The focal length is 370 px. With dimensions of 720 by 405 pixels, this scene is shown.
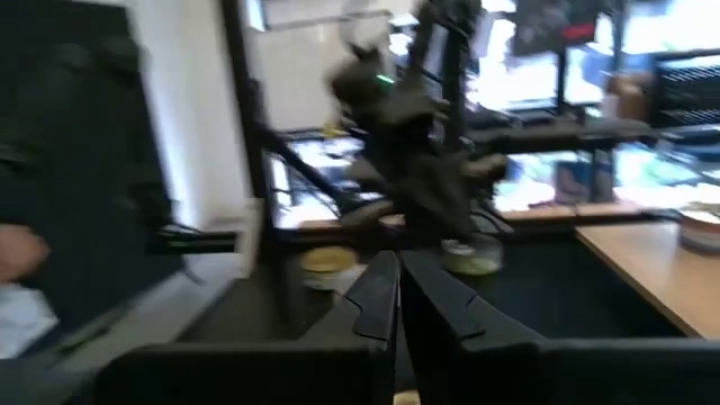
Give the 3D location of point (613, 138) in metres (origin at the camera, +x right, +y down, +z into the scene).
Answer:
(0.584, -0.158, 0.870)

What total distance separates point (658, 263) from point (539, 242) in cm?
20.7

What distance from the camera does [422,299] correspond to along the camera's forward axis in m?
0.08

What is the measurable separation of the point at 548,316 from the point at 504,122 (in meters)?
0.67

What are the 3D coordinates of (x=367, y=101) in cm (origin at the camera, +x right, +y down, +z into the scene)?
(-0.1, -9.4, 33.6)

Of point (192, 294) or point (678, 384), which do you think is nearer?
point (678, 384)

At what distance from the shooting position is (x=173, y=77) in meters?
2.40

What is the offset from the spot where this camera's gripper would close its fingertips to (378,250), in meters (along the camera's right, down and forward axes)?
(0.007, 0.061, 0.540)

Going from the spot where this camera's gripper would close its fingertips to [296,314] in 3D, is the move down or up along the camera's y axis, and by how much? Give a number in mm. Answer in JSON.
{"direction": "down", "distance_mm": 123}

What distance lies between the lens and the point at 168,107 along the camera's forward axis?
2.41 metres

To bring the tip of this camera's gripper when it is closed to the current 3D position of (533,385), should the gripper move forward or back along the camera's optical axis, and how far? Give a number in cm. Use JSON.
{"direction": "back", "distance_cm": 7.1}

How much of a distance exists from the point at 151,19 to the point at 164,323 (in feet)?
8.07

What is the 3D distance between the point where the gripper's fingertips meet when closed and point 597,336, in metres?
0.38

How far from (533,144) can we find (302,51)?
2.11m

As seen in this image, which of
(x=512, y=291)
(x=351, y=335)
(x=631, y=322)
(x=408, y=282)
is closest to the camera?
(x=351, y=335)

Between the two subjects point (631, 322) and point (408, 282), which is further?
point (631, 322)

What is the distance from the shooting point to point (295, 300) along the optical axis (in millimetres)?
508

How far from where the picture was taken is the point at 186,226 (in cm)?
78.3

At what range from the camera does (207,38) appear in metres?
2.52

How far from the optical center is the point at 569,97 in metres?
1.16

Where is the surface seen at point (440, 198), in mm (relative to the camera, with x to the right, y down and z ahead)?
(60, -5, 311)

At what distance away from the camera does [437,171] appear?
31.2 cm

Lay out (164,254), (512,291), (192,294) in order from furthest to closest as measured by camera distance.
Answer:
(164,254)
(192,294)
(512,291)

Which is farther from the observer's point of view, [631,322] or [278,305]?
[278,305]

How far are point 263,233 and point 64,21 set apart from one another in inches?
70.89

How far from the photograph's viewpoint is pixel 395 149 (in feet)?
1.08

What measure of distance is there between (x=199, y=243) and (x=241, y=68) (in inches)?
14.07
